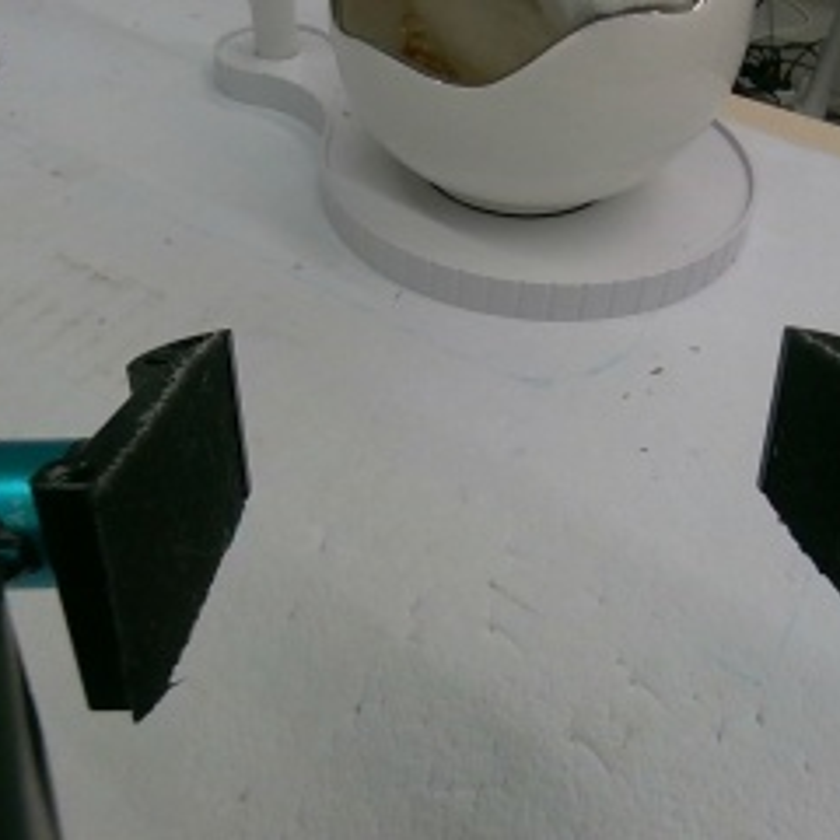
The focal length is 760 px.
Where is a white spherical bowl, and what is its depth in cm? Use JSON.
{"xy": [533, 145], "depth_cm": 22.1}
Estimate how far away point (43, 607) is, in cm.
17.7
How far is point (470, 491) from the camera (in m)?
0.202
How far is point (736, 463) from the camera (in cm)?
21.2
